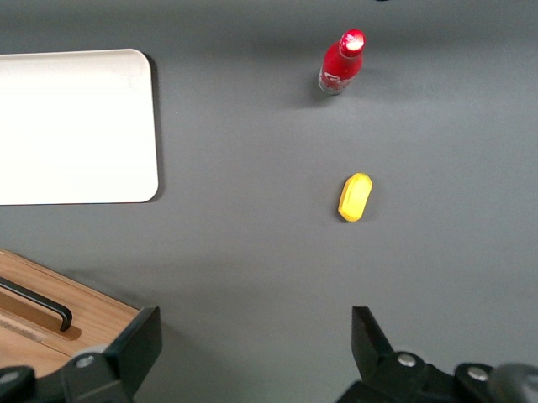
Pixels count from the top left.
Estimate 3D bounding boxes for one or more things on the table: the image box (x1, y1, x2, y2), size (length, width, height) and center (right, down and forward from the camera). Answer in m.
1. red bottle: [319, 29, 366, 95], [0.044, 0.041, 0.183], [0.097, -0.186, 0.463] m

